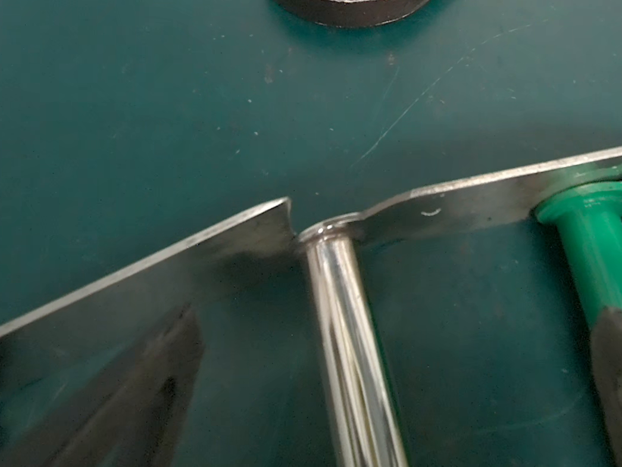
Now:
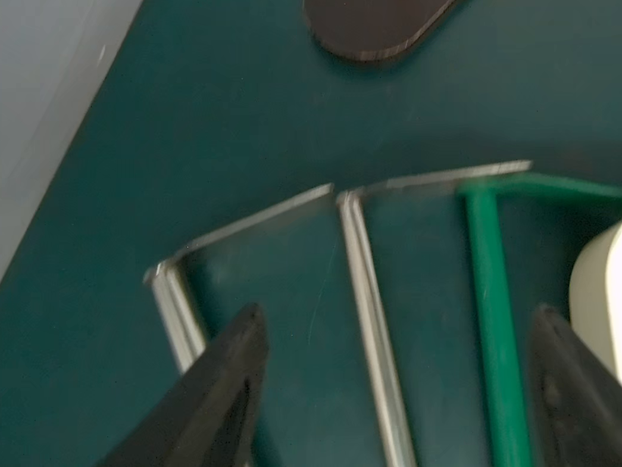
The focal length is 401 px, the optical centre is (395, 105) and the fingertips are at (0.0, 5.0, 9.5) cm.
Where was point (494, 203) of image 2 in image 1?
[620, 227]
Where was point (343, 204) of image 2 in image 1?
[315, 245]
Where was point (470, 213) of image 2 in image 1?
[574, 249]
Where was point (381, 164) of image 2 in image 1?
[381, 178]
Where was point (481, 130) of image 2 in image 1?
[553, 116]
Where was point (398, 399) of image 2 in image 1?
out of view
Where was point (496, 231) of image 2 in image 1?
out of view
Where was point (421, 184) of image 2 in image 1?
[484, 187]
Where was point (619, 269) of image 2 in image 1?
out of view
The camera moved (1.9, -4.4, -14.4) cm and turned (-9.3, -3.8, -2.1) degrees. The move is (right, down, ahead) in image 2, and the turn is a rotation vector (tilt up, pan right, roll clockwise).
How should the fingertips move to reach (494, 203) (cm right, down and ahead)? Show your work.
In image 1: (620, 227)
Lens distortion: small
With the camera's turn undone = (620, 227) rotated by (9.3, 3.8, 2.1) degrees = (644, 171)
Disparity in x = 644 − 494 = 150 px
Pixels from centre = 644 − 395 = 249 px
Depth = (focal length × move right − pixels from centre × move ahead) / disparity = (401 × 1.9 − 249 × (-14.4)) / 150 = (761.9 − (-3585.6)) / 150 = 4347.5 / 150 = 29.0 cm
Right of the camera ≈ 7.1 cm
Down from the camera ≈ 6.6 cm
From the fingertips = (right, down, depth) − fingertips = (7.1, 6.6, 29.0) − (0.0, 5.0, 9.5) = (7.1, 1.6, 19.5) cm
Between the fingers? no
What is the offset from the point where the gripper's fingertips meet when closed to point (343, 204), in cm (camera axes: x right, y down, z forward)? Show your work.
In image 1: (315, 245)
Lens distortion: small, but non-square pixels can throw off triangulation
Depth by eye ≈ 28.2 cm
Right of the camera ≈ -3.7 cm
Down from the camera ≈ 6.5 cm
From the fingertips = (right, down, depth) − fingertips = (-3.7, 6.5, 28.2) − (0.0, 5.0, 9.5) = (-3.7, 1.5, 18.7) cm
Between the fingers? no
